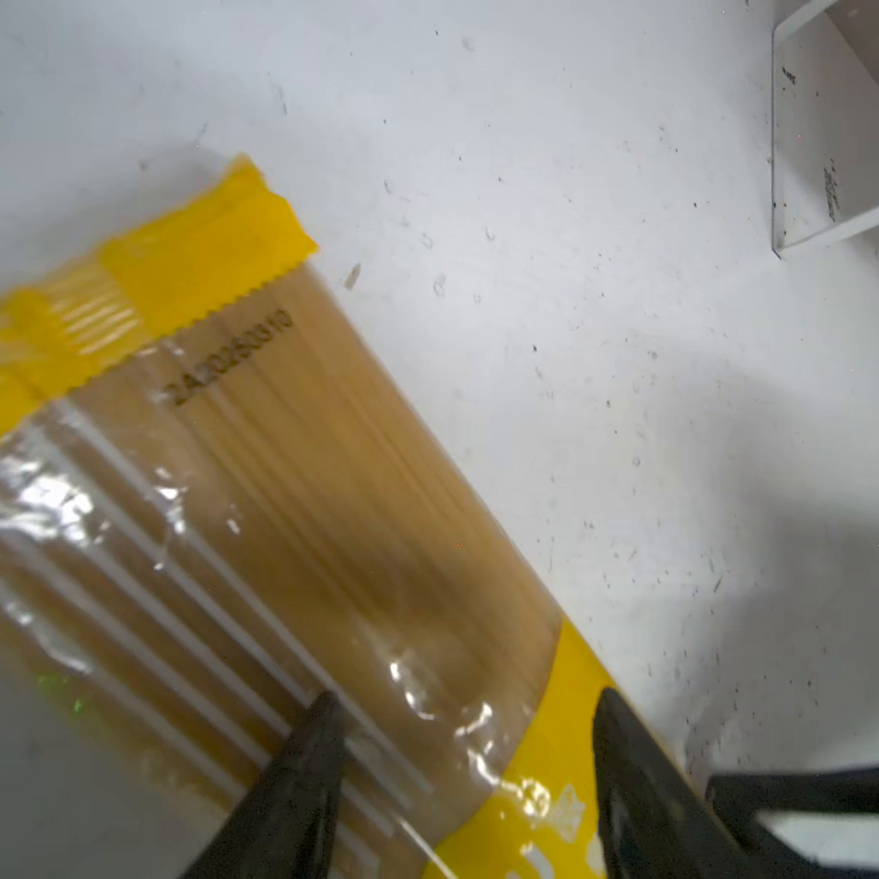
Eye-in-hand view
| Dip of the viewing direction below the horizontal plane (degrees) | 57° |
